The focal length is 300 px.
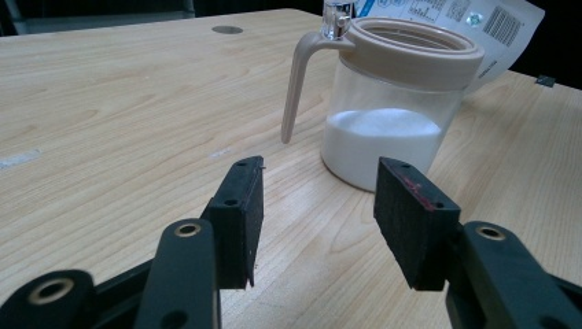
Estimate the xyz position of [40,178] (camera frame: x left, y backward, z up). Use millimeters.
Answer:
(151, -178, -9)

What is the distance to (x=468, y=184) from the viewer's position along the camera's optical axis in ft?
0.714

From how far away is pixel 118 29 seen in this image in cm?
41.9

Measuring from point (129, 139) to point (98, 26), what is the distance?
5.034 feet

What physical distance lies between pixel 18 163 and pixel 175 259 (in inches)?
7.76

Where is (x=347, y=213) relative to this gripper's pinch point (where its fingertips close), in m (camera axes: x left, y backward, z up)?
(-0.025, -0.069, -0.022)

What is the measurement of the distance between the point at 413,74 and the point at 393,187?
0.083 meters

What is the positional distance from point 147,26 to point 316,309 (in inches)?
18.64

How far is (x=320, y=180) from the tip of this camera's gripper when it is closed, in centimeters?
9.2

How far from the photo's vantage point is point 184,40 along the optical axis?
0.411 m

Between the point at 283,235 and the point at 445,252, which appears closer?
the point at 445,252

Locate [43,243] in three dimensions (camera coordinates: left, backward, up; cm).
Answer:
(12.2, -14.5, -3.9)

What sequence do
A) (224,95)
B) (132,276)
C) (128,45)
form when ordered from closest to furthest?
1. (132,276)
2. (224,95)
3. (128,45)

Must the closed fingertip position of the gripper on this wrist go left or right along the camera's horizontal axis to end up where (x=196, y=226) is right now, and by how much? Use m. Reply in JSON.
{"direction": "left", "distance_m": 0.031}

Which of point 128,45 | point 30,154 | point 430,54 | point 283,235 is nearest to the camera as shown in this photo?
point 430,54

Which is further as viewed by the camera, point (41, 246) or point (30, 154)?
point (30, 154)

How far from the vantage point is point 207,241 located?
64 millimetres

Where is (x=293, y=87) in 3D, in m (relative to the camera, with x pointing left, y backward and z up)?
(-0.001, -0.176, 0.046)

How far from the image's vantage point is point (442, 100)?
0.527 feet

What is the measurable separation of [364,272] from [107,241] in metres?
0.131

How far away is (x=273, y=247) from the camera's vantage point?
6.19 inches

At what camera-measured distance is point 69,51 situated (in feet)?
1.108

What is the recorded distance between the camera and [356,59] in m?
0.160

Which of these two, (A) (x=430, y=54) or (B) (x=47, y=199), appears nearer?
(A) (x=430, y=54)

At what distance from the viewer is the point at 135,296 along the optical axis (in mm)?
62

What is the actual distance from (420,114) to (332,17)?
0.232 feet

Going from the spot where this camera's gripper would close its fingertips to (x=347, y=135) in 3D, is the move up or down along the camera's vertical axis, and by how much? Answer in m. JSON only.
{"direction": "up", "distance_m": 0.026}
